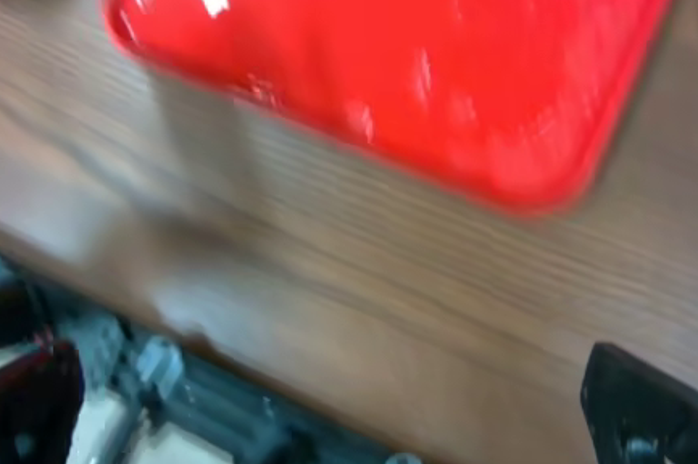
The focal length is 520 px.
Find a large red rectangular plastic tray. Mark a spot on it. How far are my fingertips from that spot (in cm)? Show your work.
Where the fingertips would meet: at (331, 365), depth ≈ 9.5 cm
Large red rectangular plastic tray: at (424, 15), depth ≈ 39.7 cm
Forward = object depth - fingertip depth = 39.7 - 9.5 = 30.2 cm
Right of the fingertips ≈ 7.1 cm
Down from the fingertips ≈ -15.6 cm
Distance = sqrt(forward^2 + right^2 + down^2) = sqrt(30.2^2 + 7.1^2 + (-15.6)^2) = 34.7 cm
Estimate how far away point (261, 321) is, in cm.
41.7
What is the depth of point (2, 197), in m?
0.472
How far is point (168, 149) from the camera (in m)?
0.440
